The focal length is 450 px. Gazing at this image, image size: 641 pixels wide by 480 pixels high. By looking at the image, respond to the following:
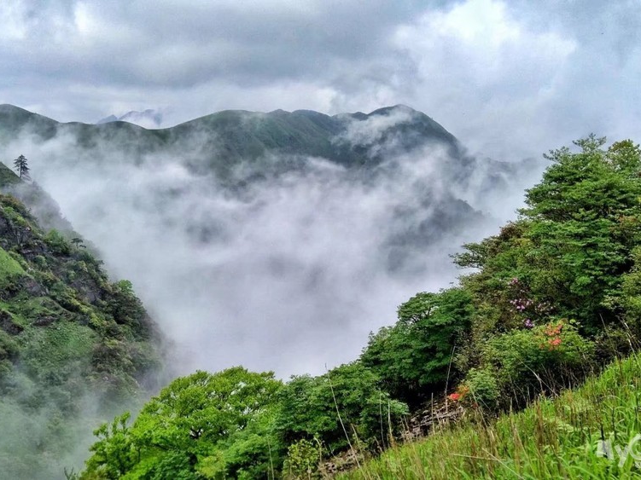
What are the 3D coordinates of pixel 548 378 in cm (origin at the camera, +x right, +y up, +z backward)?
(597, -366, -1185)

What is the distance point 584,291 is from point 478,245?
15.2 m

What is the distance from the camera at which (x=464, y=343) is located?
2034cm

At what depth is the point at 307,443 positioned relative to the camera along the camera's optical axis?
14030mm

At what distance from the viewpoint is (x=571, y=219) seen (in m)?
19.0

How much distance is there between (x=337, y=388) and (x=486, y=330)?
279 inches

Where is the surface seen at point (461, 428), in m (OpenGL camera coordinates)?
(1.73, -2.33, -5.55)

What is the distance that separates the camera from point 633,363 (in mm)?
6602

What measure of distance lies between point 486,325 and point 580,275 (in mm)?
4619

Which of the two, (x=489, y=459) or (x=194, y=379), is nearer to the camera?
(x=489, y=459)

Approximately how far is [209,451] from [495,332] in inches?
603

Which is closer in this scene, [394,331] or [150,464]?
[150,464]

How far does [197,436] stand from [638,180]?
24.9 meters

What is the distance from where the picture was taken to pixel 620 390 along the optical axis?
455cm

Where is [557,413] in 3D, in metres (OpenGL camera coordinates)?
(2.29, -1.68, -4.36)

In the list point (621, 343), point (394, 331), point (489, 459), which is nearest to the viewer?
point (489, 459)

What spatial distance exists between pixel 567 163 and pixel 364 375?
1351 cm

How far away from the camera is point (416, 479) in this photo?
3.76 m

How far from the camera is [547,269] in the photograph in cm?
1922

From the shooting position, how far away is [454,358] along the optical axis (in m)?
19.8

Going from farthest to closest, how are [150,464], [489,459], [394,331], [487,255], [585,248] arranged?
[487,255] > [394,331] > [150,464] > [585,248] > [489,459]

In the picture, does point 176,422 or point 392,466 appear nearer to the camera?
point 392,466

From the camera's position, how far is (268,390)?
2725 centimetres
